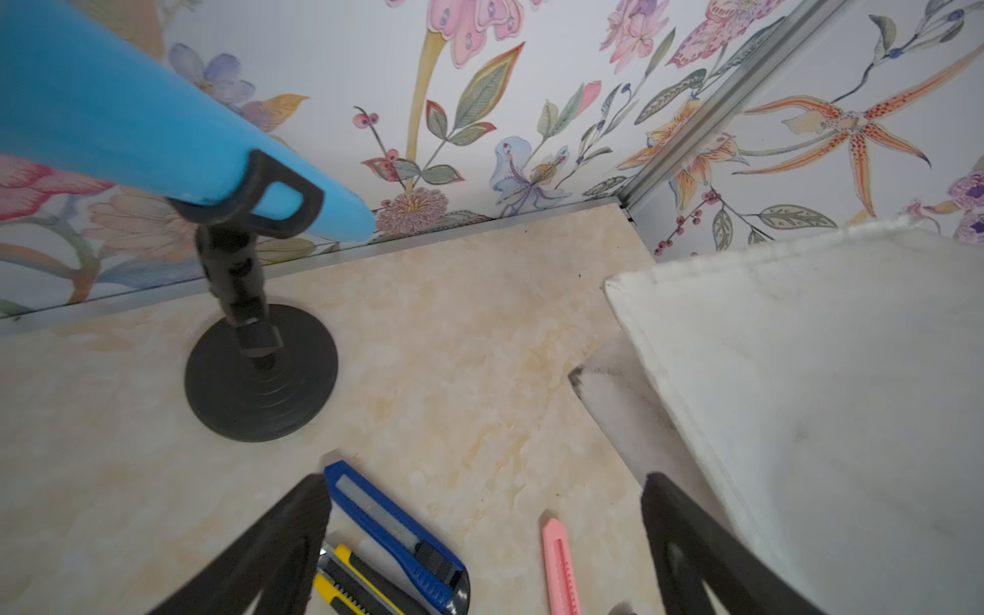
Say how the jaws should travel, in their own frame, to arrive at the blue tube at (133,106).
8.7 cm left, 8.9 cm up and 3.3 cm forward
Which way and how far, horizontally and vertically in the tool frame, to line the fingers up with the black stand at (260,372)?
18.7 cm left and 9.0 cm down
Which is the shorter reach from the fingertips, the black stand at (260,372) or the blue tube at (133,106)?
The blue tube
